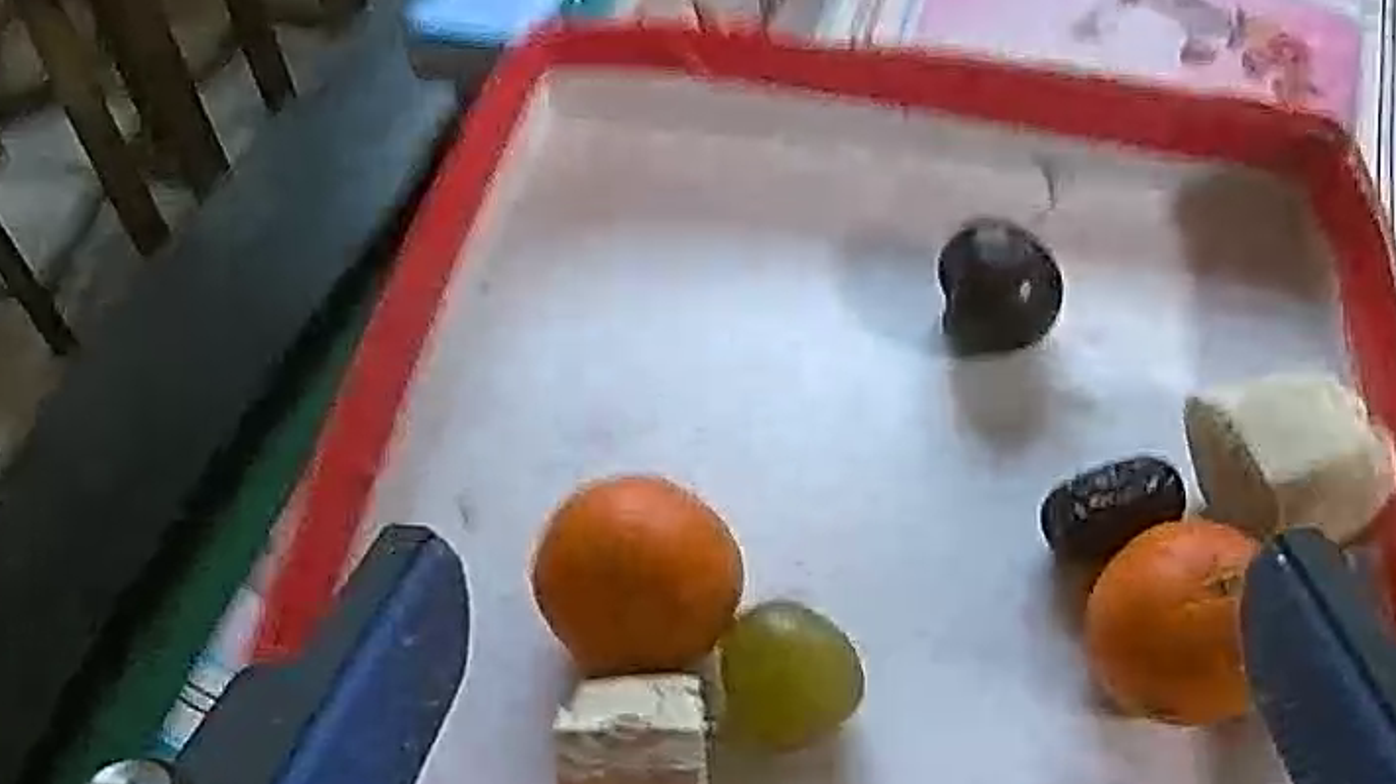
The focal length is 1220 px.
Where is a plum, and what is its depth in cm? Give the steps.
Location: (1001, 285)
Opposite edges: (1000, 219), (1000, 356)
Size in the image = 356 − 219 = 137 px
Physical size ≈ 2.7 cm
Distance = focal length × physical size / size in the image = 1220 × 2.7 / 137 = 24.0 cm
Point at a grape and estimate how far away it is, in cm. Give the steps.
Location: (791, 672)
Opposite edges: (716, 676), (866, 676)
Size in the image = 866 − 716 = 150 px
Physical size ≈ 2.4 cm
Distance = focal length × physical size / size in the image = 1220 × 2.4 / 150 = 19.5 cm
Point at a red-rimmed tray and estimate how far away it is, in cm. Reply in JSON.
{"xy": [929, 79], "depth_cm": 26.7}
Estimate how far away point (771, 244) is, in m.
0.261
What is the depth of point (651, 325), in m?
0.245
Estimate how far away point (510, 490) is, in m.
0.219
